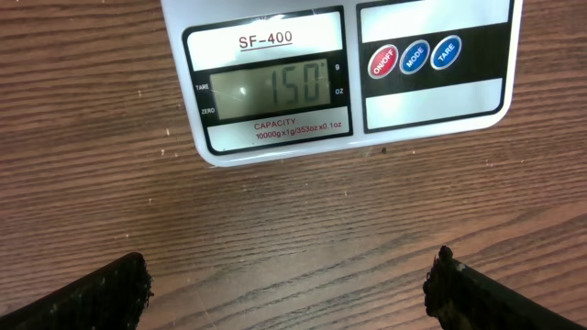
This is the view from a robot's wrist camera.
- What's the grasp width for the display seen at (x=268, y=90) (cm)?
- 2.0 centimeters
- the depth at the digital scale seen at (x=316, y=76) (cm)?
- I'd estimate 13.1 centimeters.
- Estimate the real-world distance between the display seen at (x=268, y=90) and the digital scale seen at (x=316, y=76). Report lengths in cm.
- It's about 2.2 centimeters.
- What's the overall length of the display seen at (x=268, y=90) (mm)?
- Probably 51 millimeters.
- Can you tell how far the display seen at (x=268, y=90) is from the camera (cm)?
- It's roughly 13.2 centimeters from the lens.
